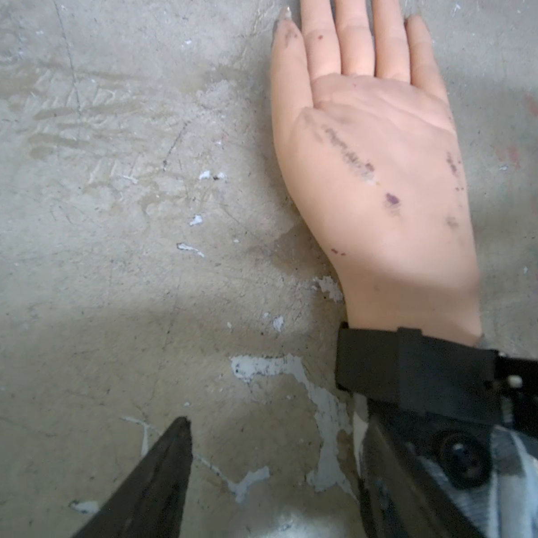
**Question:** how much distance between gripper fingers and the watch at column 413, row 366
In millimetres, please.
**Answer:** Looks like 46 mm.

